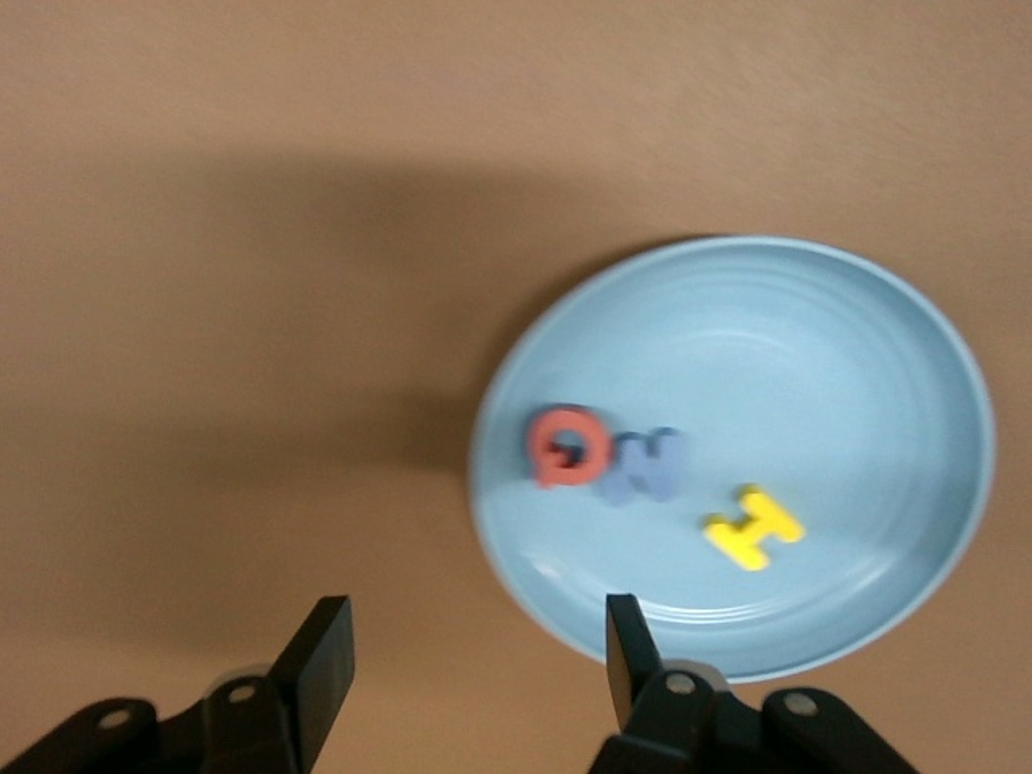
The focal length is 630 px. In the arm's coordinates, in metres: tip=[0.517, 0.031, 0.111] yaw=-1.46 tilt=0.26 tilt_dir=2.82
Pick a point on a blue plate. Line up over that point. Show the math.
Blue plate: at (811, 379)
Where the gripper would land: (517, 450)
Offset right in the picture ~ 0.117 m
Offset up in the picture ~ 0.029 m
Picture right, in the arm's axes = (cos(yaw), sin(yaw)) = (cos(-1.46), sin(-1.46)) = (0.111, -0.994)
Picture up, in the arm's axes = (-sin(yaw), cos(yaw)) = (0.994, 0.111)
Move = offset right * picture right + offset up * picture up = 0.117 * (0.111, -0.994) + 0.029 * (0.994, 0.111) = (0.042, -0.113) m
Target = tip + move = (0.517, 0.031) + (0.042, -0.113) = (0.559, -0.082) m
Distance to move = sqrt(0.042**2 + (-0.113)**2) = 0.121 m
Lined up before the move (within 0.02 m)? 0.121 >= 0.02, so no
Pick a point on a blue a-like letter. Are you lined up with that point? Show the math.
Blue a-like letter: at (647, 463)
Where the gripper would land: (517, 450)
Offset right in the picture ~ 0.054 m
Offset up in the picture ~ -0.005 m
Picture right, in the arm's axes = (cos(yaw), sin(yaw)) = (cos(-1.46), sin(-1.46)) = (0.111, -0.994)
Picture up, in the arm's axes = (-sin(yaw), cos(yaw)) = (0.994, 0.111)
Move = offset right * picture right + offset up * picture up = 0.054 * (0.111, -0.994) + (-0.005) * (0.994, 0.111) = (0.001, -0.054) m
Target = tip + move = (0.517, 0.031) + (0.001, -0.054) = (0.518, -0.023) m
Distance to move = sqrt(0.001**2 + (-0.054)**2) = 0.054 m
Lined up (within 0.02 m)? 0.054 >= 0.02, so no
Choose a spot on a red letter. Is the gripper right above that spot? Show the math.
Red letter: at (553, 466)
Where the gripper would land: (517, 450)
Offset right in the picture ~ 0.015 m
Offset up in the picture ~ -0.007 m
Picture right, in the arm's axes = (cos(yaw), sin(yaw)) = (cos(-1.46), sin(-1.46)) = (0.111, -0.994)
Picture up, in the arm's axes = (-sin(yaw), cos(yaw)) = (0.994, 0.111)
Move = offset right * picture right + offset up * picture up = 0.015 * (0.111, -0.994) + (-0.007) * (0.994, 0.111) = (-0.005, -0.016) m
Target = tip + move = (0.517, 0.031) + (-0.005, -0.016) = (0.512, 0.015) m
Distance to move = sqrt((-0.005)**2 + (-0.016)**2) = 0.017 m
Lined up (within 0.02 m)? 0.017 < 0.02, so yes
